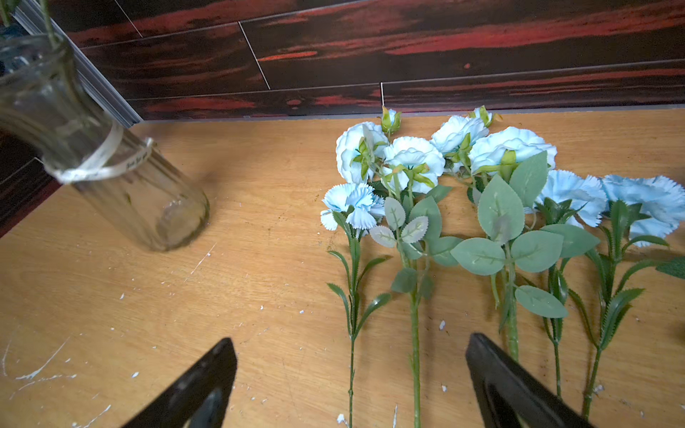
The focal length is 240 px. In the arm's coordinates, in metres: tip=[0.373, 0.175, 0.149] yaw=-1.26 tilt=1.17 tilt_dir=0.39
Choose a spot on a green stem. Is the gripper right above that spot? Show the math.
Green stem: pixel (593, 376)
Spot straight below the gripper: (378, 391)
Offset right in the image ~ 0.162 m
Offset up in the image ~ 0.006 m
Image right, in the arm's axes = (cos(yaw), sin(yaw)) = (cos(-1.26), sin(-1.26)) = (0.306, -0.952)
Image up, in the arm's axes = (-sin(yaw), cos(yaw)) = (0.952, 0.306)
Move = offset right * image right + offset up * image up = 0.162 * (0.306, -0.952) + 0.006 * (0.952, 0.306) = (0.055, -0.152) m
Goal = tip + move = (0.373, 0.175) + (0.055, -0.152) = (0.428, 0.023) m
Length of the move = sqrt(0.055**2 + (-0.152)**2) = 0.162 m
Lined up (within 0.02 m)? 0.162 >= 0.02, so no
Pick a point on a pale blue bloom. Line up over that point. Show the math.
Pale blue bloom: pixel (348, 195)
Spot straight below the gripper: (378, 391)
Offset right in the image ~ -0.014 m
Offset up in the image ~ 0.157 m
Image right, in the arm's axes = (cos(yaw), sin(yaw)) = (cos(-1.26), sin(-1.26)) = (0.306, -0.952)
Image up, in the arm's axes = (-sin(yaw), cos(yaw)) = (0.952, 0.306)
Move = offset right * image right + offset up * image up = -0.014 * (0.306, -0.952) + 0.157 * (0.952, 0.306) = (0.145, 0.061) m
Goal = tip + move = (0.373, 0.175) + (0.145, 0.061) = (0.518, 0.236) m
Length of the move = sqrt(0.145**2 + 0.061**2) = 0.157 m
Lined up before moving (within 0.02 m)? 0.157 >= 0.02, so no
